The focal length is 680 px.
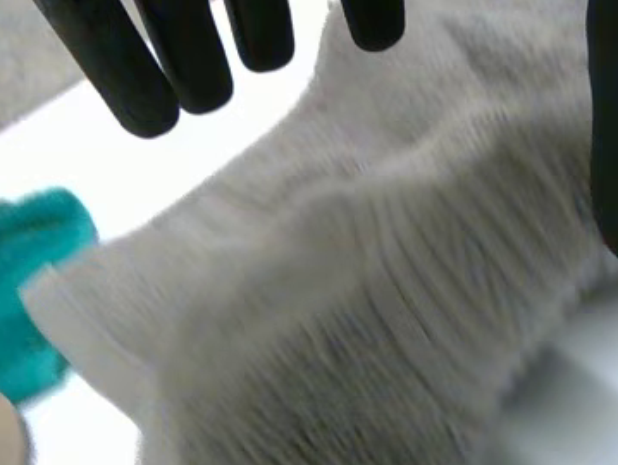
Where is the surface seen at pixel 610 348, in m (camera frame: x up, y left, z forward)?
(-0.028, -0.073, 0.161)

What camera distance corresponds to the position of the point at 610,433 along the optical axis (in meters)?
0.147

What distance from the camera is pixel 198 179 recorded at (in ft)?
1.100

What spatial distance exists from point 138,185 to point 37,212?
5.5 centimetres

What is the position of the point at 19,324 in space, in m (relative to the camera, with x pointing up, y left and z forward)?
(-0.039, 0.122, 0.296)

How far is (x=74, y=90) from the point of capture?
62.3cm

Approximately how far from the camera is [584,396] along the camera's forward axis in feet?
0.511

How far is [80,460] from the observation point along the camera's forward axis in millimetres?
222

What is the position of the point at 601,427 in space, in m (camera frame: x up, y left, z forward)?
(-0.044, -0.066, 0.149)

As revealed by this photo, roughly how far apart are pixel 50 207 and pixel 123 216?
1.86 inches

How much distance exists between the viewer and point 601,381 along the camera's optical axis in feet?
0.512

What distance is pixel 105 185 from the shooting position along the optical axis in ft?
1.290

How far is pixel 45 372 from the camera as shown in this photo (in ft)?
0.854

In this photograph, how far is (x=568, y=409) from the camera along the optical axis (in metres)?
0.156
